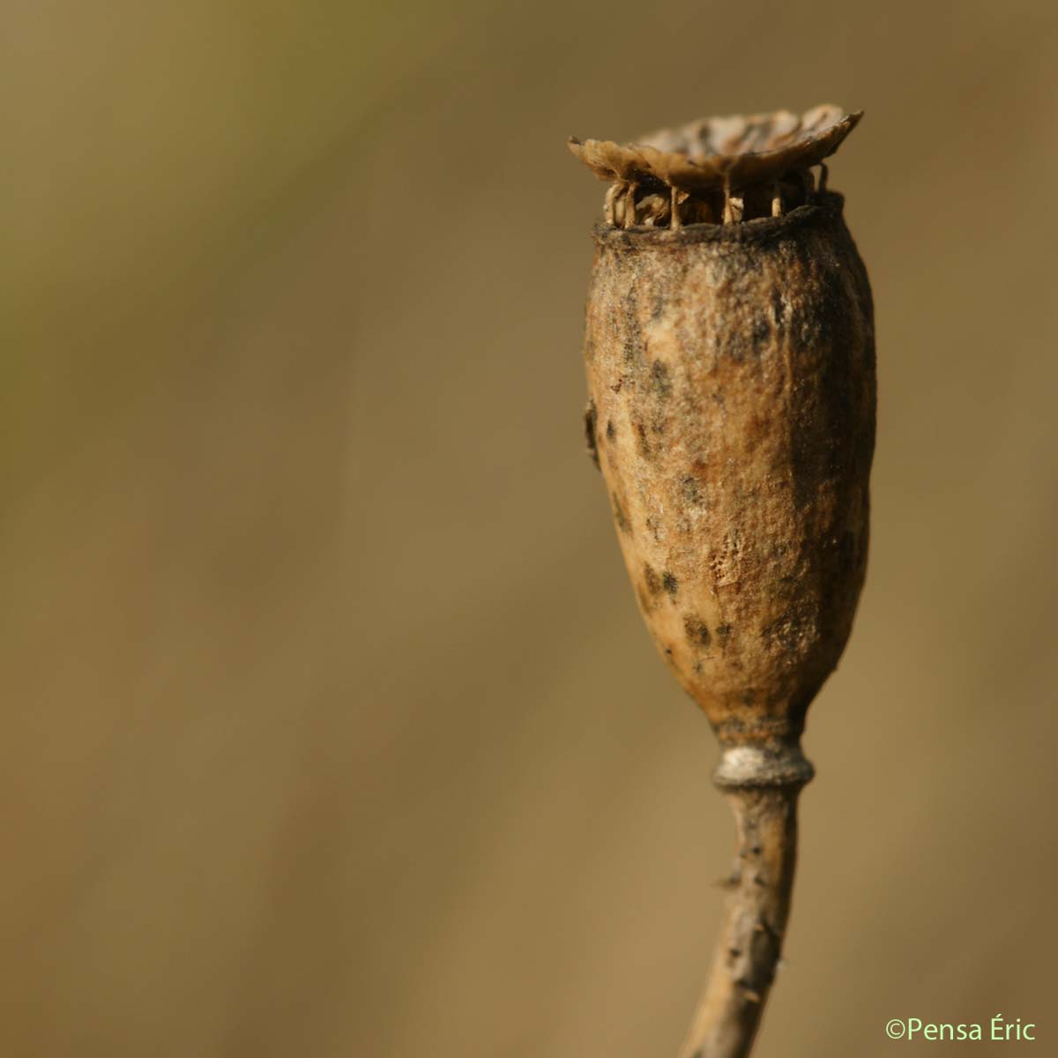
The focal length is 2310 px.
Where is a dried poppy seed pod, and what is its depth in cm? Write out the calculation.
Position in the image: (735, 425)
Opposite edges: (719, 123), (751, 742)
Apparent span = √((751 - 719)² + (742 - 123)²) = 620 px
True span ≈ 1.8 cm
Distance from the camera = focal length · true span / apparent span = 2310 · 1.8 / 620 = 6.7 cm
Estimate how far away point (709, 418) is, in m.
0.066
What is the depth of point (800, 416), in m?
0.066
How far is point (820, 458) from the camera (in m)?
0.067
